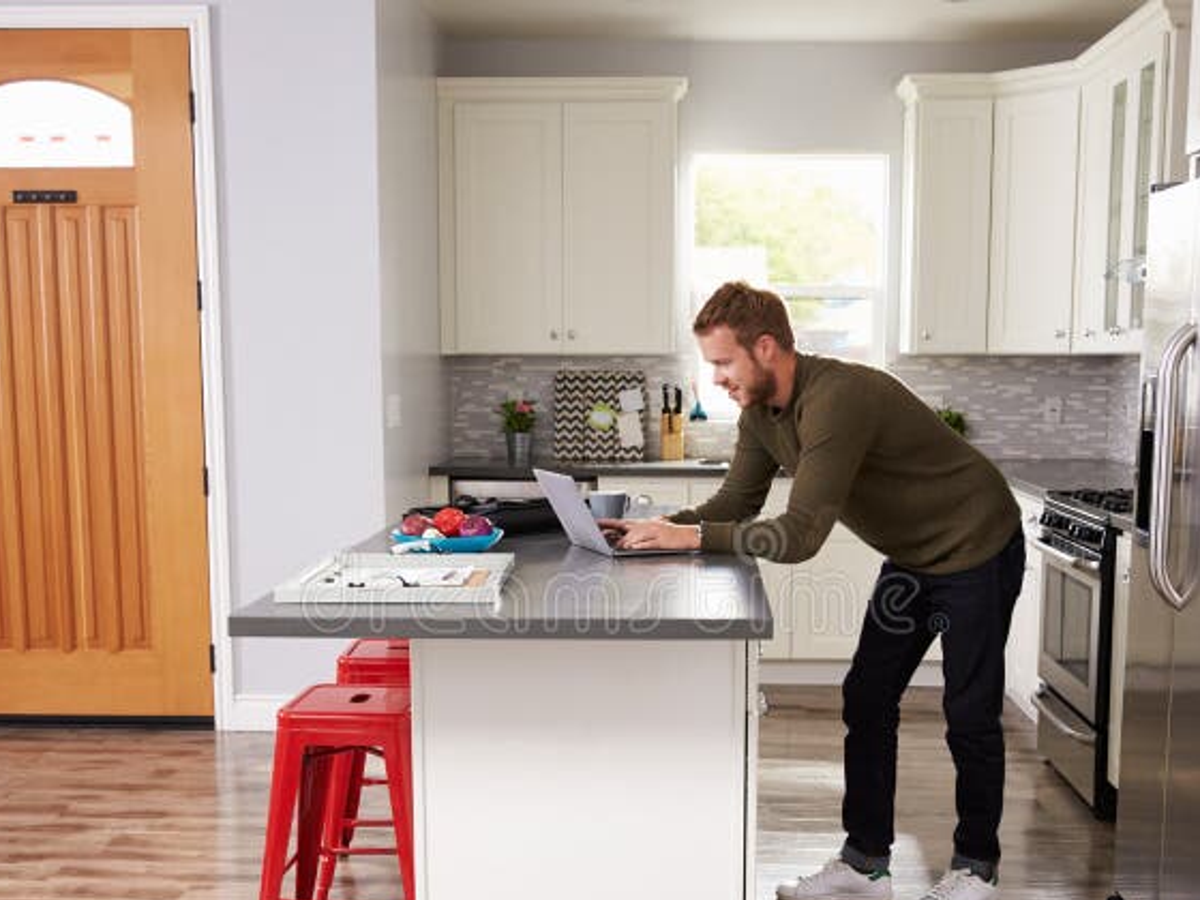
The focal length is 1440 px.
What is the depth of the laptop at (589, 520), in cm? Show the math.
Endpoints: (535, 469), (663, 554)
Actual size ≈ 31.2 cm
Size in the image = √((663 − 535)² + (554 − 469)²) = 154 px
Distance = focal length × actual size ÷ size in the image = 1440 × 31.2 ÷ 154 = 291.7 cm
